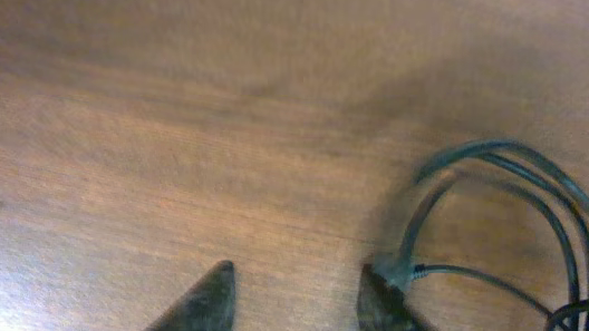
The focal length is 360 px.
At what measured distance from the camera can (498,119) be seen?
0.311 m

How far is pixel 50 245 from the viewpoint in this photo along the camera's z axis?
0.268 meters

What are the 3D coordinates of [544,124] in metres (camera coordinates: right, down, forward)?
(0.224, -0.037, 0.314)

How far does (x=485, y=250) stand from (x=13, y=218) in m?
0.364

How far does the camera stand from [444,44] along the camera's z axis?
31.7cm

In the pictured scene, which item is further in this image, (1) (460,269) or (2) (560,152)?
(2) (560,152)

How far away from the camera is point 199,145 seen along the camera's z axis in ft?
0.941

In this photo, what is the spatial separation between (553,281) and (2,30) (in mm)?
490

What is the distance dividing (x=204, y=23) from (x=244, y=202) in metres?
0.153

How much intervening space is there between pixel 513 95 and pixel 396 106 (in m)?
0.111

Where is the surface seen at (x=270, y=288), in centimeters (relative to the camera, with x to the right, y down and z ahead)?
(-1.8, 9.2, 27.7)

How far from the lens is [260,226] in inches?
11.11

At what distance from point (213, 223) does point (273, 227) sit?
0.046 metres

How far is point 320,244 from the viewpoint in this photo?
284 mm

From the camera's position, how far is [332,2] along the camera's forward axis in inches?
12.31

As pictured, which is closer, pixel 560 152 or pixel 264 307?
pixel 264 307

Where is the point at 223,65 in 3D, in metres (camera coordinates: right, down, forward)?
(-0.058, -0.083, 0.297)

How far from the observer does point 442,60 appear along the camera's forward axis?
0.314m

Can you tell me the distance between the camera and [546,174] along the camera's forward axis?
1.008 feet

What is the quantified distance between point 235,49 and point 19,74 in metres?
0.168

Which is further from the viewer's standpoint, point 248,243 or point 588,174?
point 588,174
